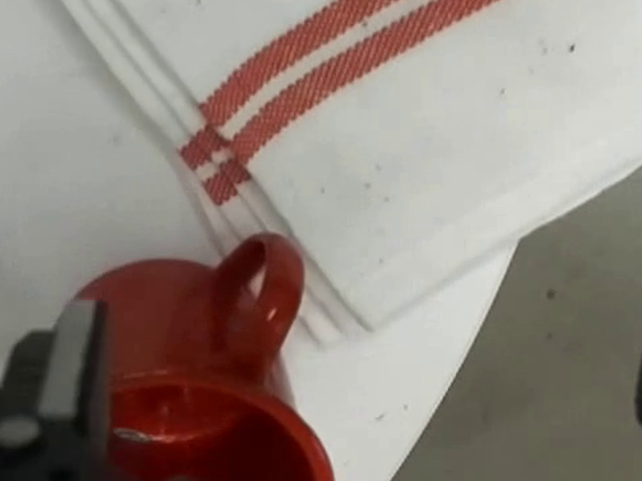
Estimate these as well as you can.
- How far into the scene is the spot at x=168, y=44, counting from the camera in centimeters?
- around 27.8 cm
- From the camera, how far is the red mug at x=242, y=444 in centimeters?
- around 29.8 cm
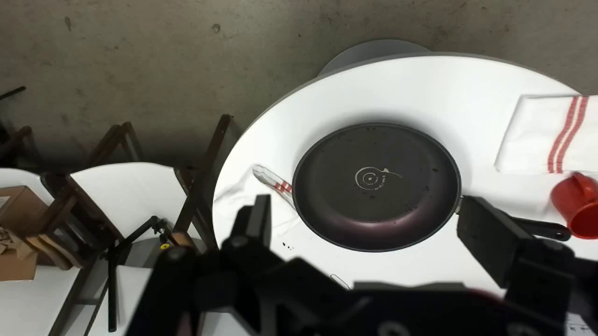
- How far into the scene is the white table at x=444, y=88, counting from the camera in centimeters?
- around 58.9 cm
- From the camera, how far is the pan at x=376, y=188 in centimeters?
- around 72.4 cm
